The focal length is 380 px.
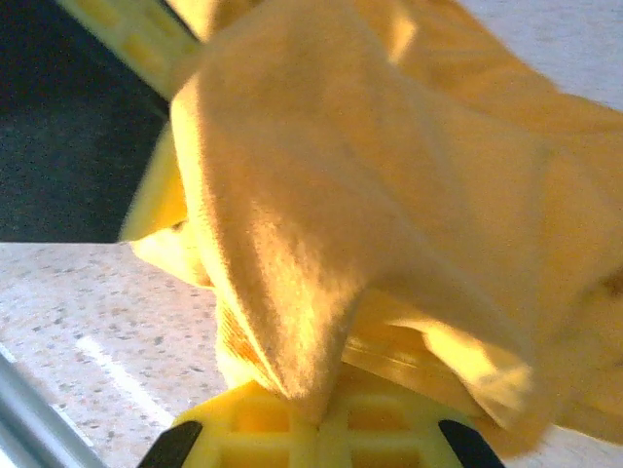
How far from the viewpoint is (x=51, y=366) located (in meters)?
0.216

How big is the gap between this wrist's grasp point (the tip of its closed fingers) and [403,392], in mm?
27

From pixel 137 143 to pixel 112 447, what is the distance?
7.92 inches

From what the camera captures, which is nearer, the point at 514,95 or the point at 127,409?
the point at 127,409

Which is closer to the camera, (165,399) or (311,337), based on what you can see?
(311,337)

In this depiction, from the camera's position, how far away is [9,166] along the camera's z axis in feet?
0.223

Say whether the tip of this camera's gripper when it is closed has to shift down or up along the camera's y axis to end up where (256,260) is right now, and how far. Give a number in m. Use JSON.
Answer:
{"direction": "up", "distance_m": 0.030}

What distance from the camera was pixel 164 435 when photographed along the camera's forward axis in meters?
0.060

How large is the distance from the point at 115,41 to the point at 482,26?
27.6 centimetres

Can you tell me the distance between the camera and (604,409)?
0.188 metres

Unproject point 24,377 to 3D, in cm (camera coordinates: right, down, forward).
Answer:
(-16.4, 7.9, 21.4)

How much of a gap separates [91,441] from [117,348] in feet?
0.160

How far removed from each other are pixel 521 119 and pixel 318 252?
212 mm

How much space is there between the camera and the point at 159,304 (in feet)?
0.736

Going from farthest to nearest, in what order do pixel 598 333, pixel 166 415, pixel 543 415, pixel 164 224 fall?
1. pixel 166 415
2. pixel 598 333
3. pixel 543 415
4. pixel 164 224

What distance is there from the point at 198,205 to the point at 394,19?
20.2 cm

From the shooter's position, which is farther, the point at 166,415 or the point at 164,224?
the point at 166,415

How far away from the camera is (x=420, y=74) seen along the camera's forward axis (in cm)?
21.7

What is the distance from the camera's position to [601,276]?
0.592 ft

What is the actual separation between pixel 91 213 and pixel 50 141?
1.8 cm

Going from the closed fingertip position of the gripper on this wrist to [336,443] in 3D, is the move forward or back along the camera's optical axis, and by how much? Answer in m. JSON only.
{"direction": "back", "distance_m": 0.035}

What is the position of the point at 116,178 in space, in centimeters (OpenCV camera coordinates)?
(-3.9, -1.2, 7.4)

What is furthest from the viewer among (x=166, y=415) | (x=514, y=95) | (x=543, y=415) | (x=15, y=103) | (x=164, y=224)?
(x=514, y=95)

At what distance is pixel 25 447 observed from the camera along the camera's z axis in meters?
0.205

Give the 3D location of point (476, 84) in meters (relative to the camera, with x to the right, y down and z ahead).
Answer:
(0.107, -0.101, 0.248)

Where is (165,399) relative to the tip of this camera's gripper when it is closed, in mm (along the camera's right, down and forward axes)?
(-83, 55, 116)

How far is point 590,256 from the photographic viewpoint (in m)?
0.179
